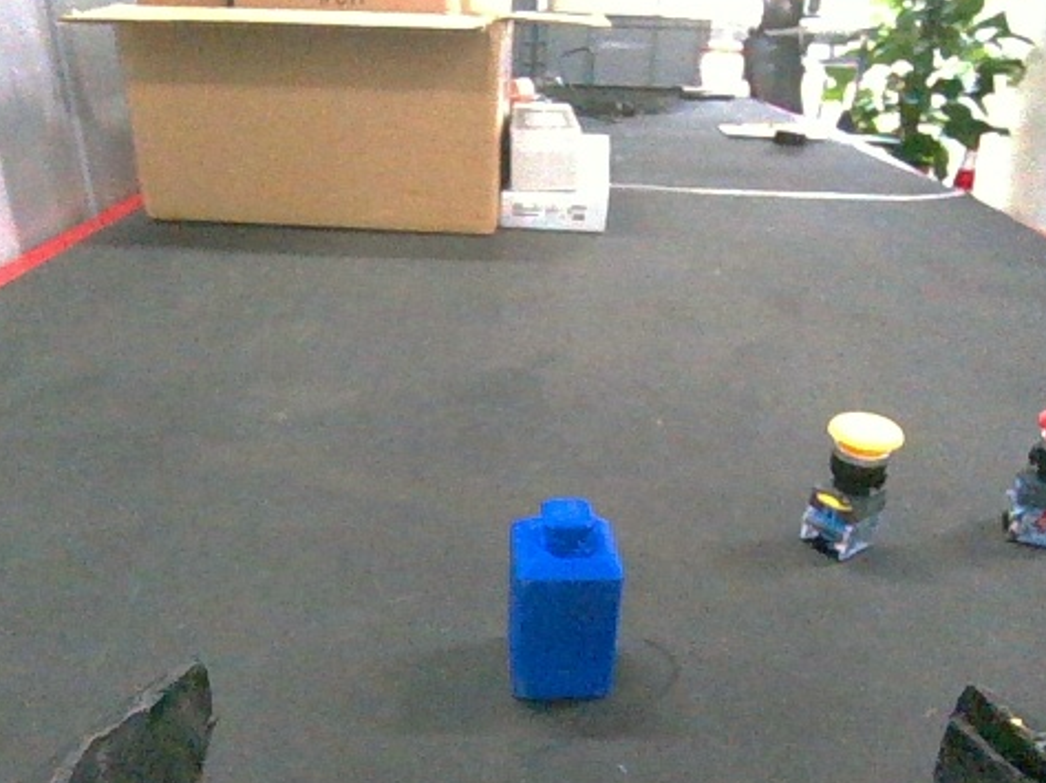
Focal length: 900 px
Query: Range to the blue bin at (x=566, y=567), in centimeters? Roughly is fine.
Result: 38 centimeters
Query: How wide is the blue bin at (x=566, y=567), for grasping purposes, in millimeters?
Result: 46 millimeters
